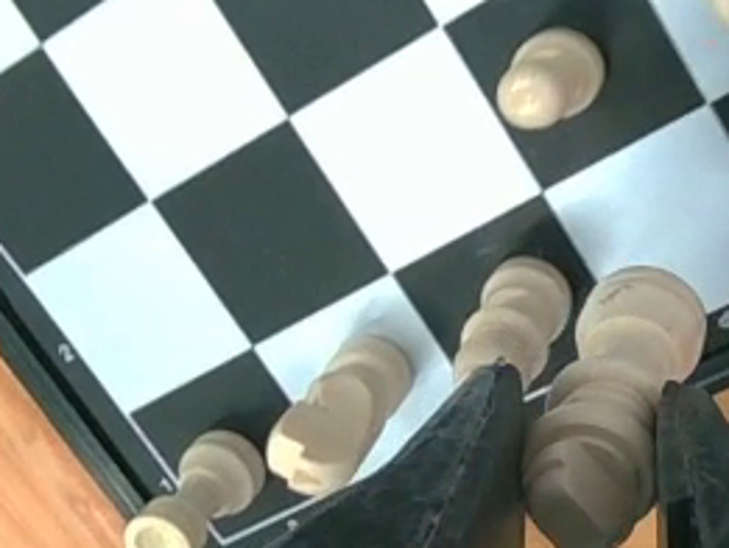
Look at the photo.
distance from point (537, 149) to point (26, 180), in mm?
105
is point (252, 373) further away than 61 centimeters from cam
no
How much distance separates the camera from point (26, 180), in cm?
26.0
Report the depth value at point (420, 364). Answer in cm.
24.6
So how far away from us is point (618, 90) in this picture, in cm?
21.2
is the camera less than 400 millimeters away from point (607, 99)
yes
